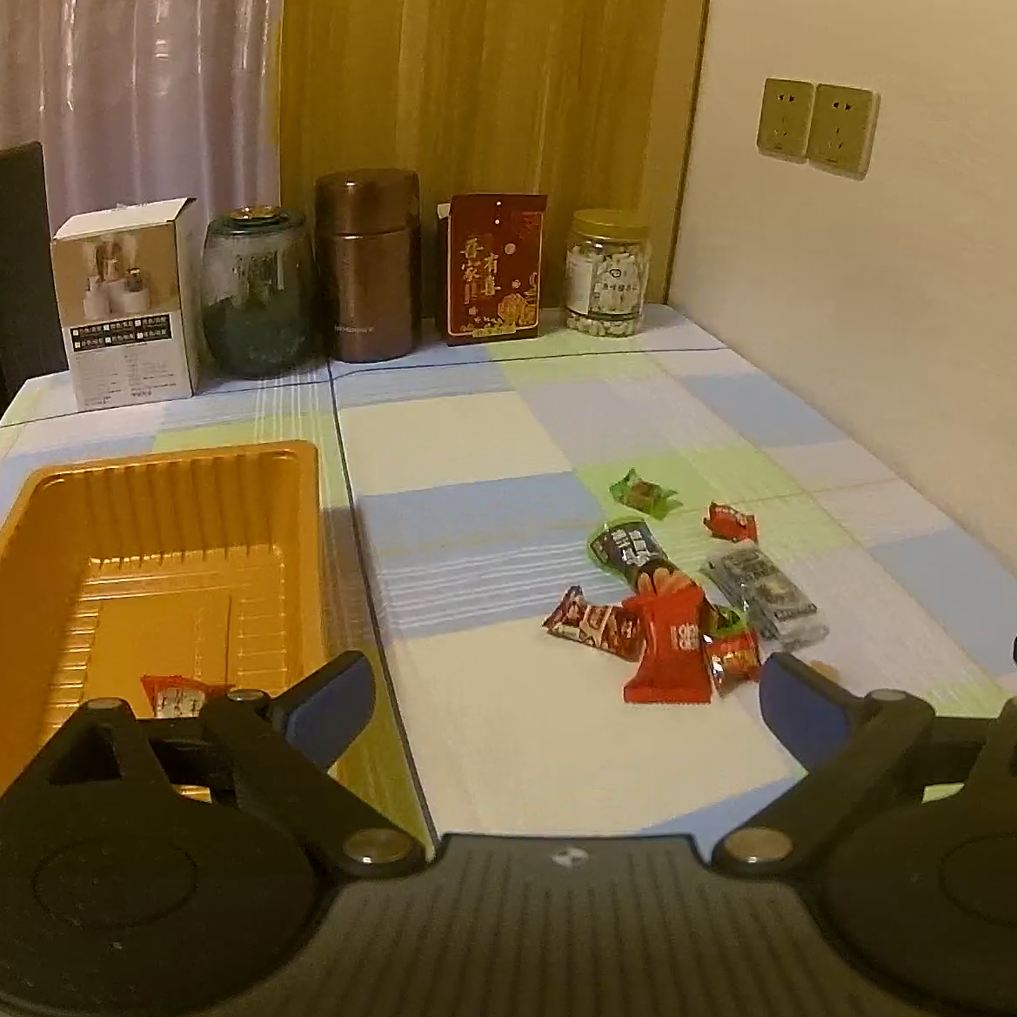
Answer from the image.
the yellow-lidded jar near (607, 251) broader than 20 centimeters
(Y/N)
N
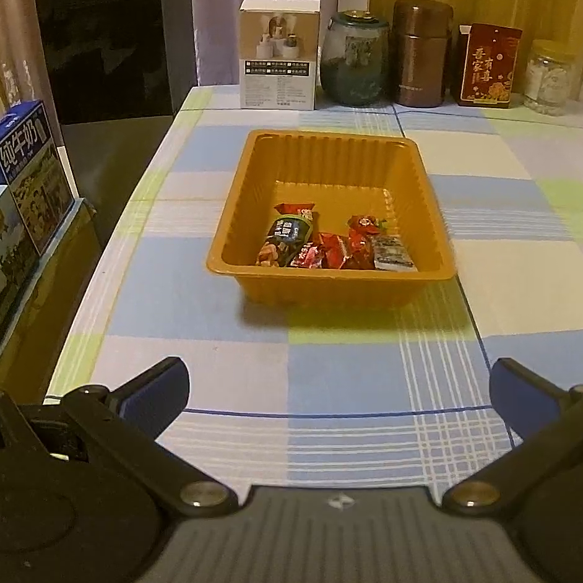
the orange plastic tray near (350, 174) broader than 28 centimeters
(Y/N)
N
